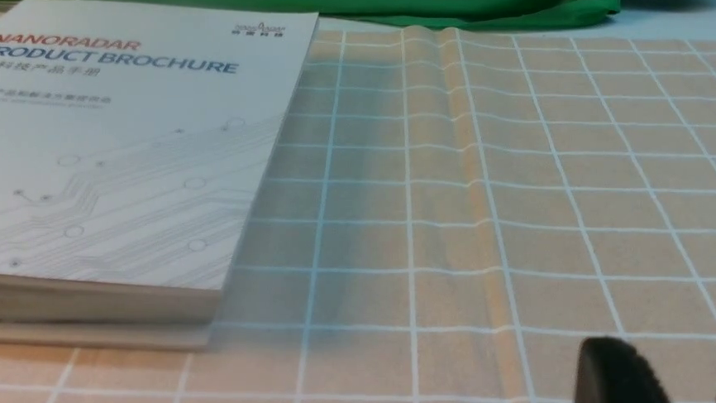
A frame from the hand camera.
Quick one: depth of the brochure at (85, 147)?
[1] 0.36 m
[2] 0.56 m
1
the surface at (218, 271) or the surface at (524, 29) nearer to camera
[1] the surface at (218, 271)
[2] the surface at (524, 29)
1
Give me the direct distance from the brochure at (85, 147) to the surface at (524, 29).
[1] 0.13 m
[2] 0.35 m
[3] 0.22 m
2
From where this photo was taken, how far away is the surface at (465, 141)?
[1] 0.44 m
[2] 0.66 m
1
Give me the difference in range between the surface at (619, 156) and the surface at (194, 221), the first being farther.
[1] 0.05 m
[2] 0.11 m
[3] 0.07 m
2
